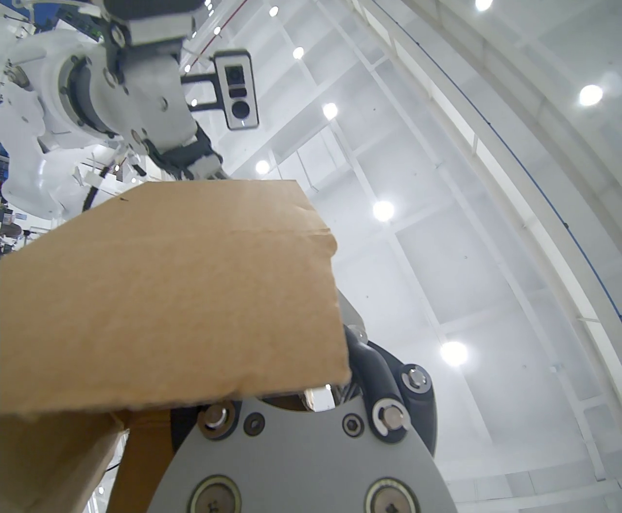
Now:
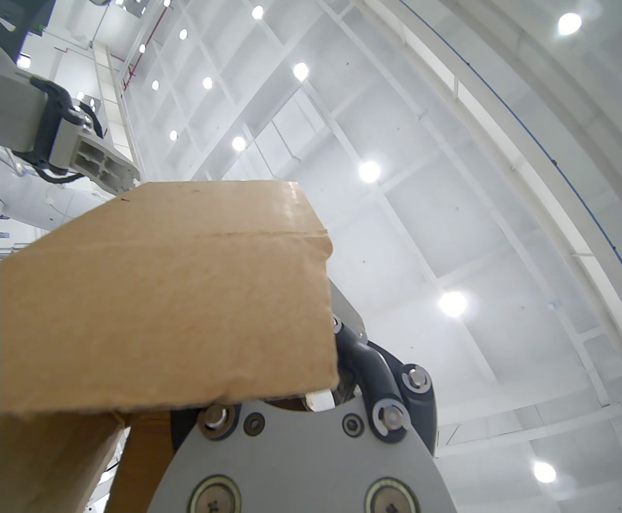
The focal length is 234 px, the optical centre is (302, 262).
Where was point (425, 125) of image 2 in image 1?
[442, 174]
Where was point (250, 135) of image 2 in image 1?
[274, 161]
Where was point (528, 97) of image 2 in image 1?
[545, 160]
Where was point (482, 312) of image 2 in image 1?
[483, 366]
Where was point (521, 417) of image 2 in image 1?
[512, 483]
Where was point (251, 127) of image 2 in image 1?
[276, 154]
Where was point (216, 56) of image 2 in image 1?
[255, 86]
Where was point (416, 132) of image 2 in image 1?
[432, 180]
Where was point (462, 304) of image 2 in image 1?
[463, 355]
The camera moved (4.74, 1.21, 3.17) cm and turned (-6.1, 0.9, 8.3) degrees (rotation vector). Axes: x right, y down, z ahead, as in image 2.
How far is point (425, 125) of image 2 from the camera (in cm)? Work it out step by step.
Match in image 1: (442, 174)
Lens distortion: small
Corrected for the turn = (442, 174) rotated by (6.1, -0.9, -8.3) degrees = (428, 125)
Disparity in x = 428 - 425 = 3 px, too small to triangulate
Depth by eye ≈ 394.8 cm
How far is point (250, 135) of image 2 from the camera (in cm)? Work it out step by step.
Match in image 1: (274, 161)
Lens distortion: small
Corrected for the turn = (274, 161) rotated by (6.1, -0.9, -8.3) degrees = (252, 135)
Disparity in x = 252 - 250 = 2 px, too small to triangulate
Depth by eye ≈ 550.7 cm
